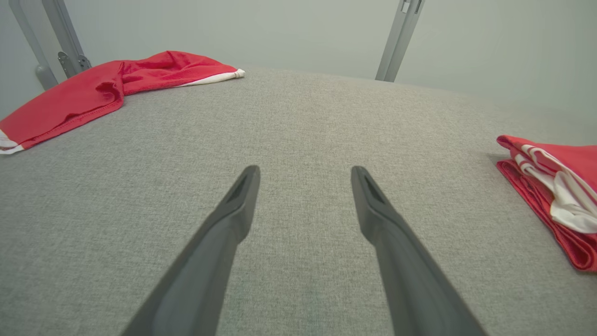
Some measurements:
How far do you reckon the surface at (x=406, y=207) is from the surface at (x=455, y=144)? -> Around 5.4 inches.
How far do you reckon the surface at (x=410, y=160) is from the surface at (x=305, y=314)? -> Around 7.2 inches.
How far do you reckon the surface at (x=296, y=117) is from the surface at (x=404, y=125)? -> Around 5.5 inches.
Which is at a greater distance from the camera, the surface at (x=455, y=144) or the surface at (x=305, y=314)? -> The surface at (x=455, y=144).
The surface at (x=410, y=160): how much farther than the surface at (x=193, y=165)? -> Around 1.4 inches.
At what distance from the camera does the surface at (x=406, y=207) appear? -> Around 7.8 inches.
